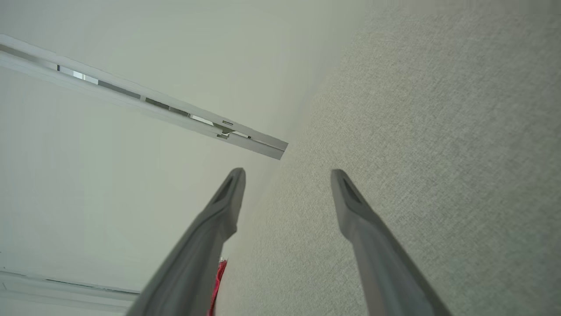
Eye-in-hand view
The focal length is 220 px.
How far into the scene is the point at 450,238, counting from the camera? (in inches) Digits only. 5.2
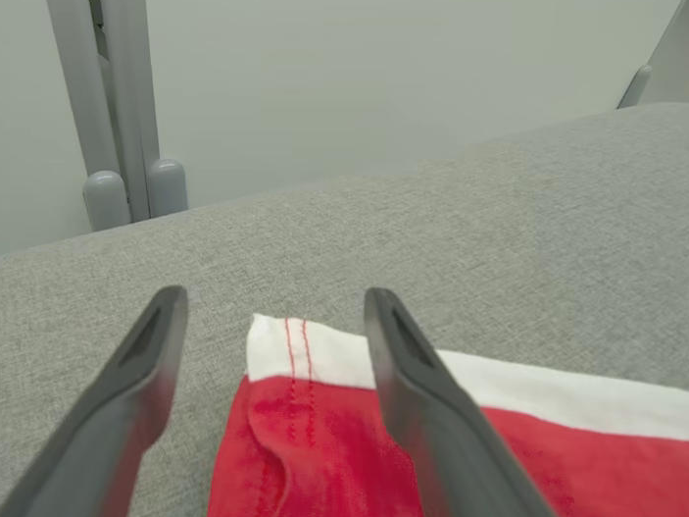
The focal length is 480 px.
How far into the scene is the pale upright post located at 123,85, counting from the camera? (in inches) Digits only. 16.9
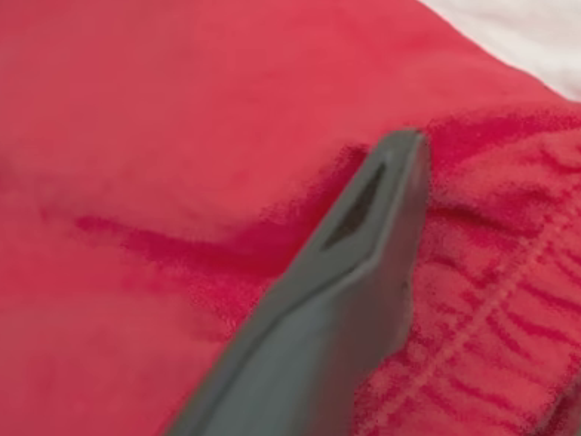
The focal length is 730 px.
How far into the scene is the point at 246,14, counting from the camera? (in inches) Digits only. 7.2
